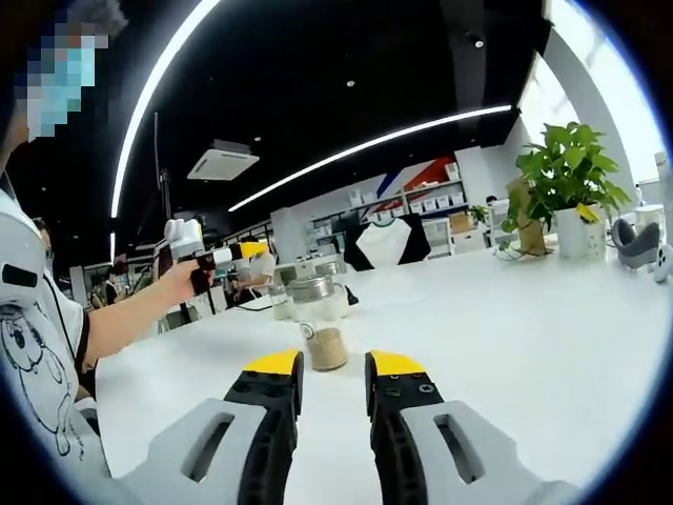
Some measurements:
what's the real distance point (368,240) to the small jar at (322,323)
Approximately 1027 mm.
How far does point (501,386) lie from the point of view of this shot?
Approximately 131 mm.
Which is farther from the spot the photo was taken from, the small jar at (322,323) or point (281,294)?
Point (281,294).
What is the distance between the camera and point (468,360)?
Approximately 196 mm.
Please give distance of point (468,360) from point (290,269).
Approximately 3829 mm.
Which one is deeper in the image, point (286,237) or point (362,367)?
Point (286,237).
